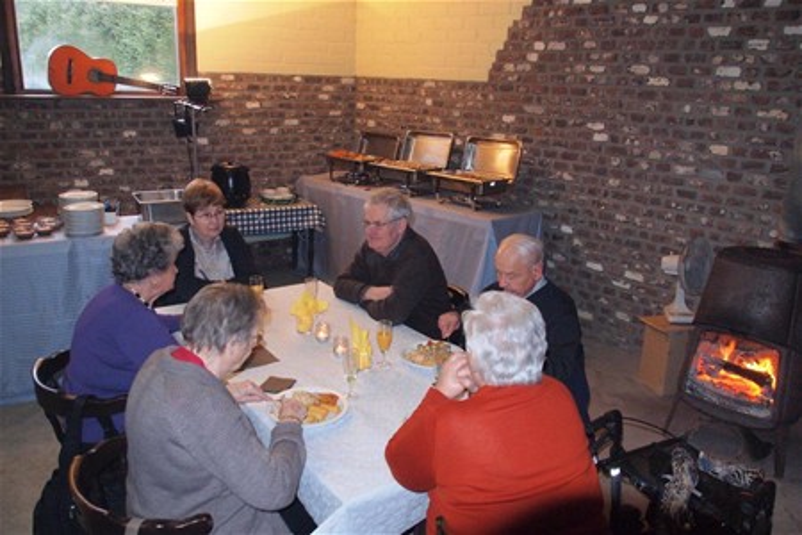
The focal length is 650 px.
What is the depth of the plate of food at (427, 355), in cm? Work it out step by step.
Opposite edges: (402, 353), (451, 353)
Real size ~ 18.1 cm
Apparent size = 451 - 402 = 49 px
Depth = focal length * real size / apparent size = 650 * 18.1 / 49 = 240.1 cm
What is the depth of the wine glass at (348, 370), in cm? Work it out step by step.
Opposite edges: (336, 335), (354, 394)
Real size ~ 20.6 cm
Apparent size = sqrt((354 - 336)**2 + (394 - 335)**2) = 62 px
Depth = focal length * real size / apparent size = 650 * 20.6 / 62 = 216.0 cm
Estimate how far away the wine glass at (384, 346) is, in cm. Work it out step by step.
Opposite edges: (384, 321), (384, 365)
Real size ~ 16.5 cm
Apparent size = 365 - 321 = 44 px
Depth = focal length * real size / apparent size = 650 * 16.5 / 44 = 243.8 cm
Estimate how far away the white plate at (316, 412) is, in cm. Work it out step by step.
Opposite edges: (270, 407), (347, 407)
Real size ~ 23.9 cm
Apparent size = 347 - 270 = 77 px
Depth = focal length * real size / apparent size = 650 * 23.9 / 77 = 201.8 cm
